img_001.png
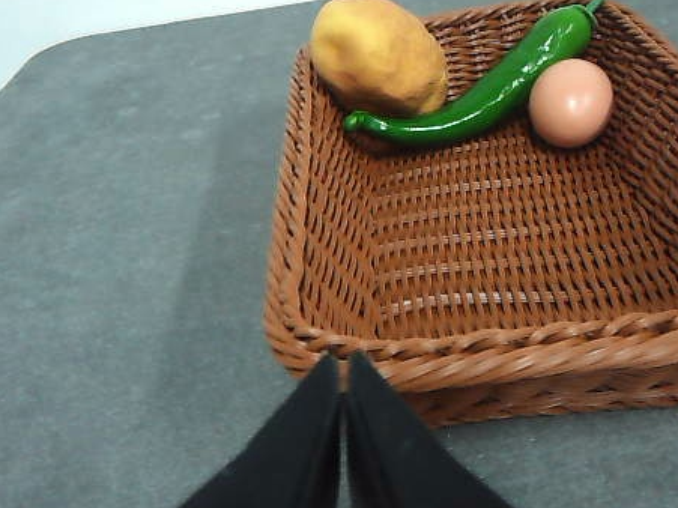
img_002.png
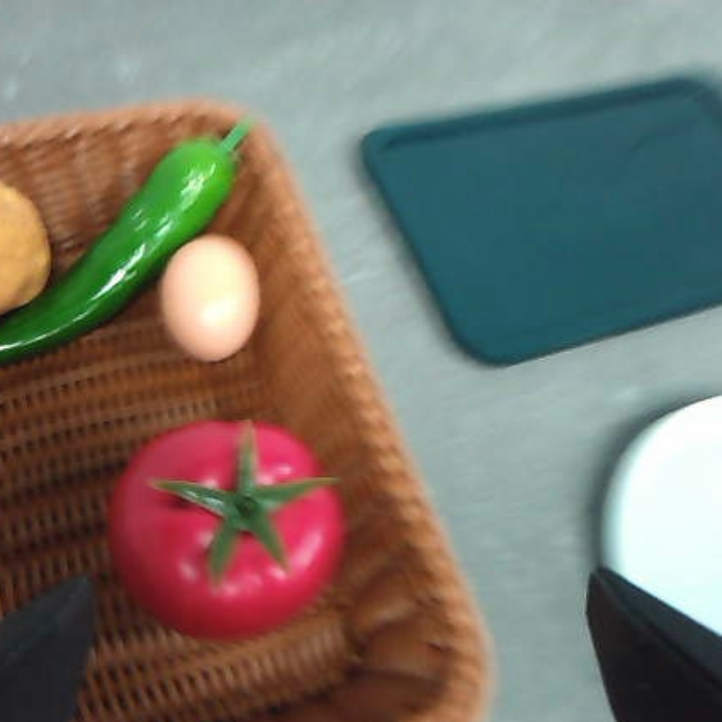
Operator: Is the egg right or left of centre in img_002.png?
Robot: left
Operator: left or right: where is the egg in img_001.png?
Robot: right
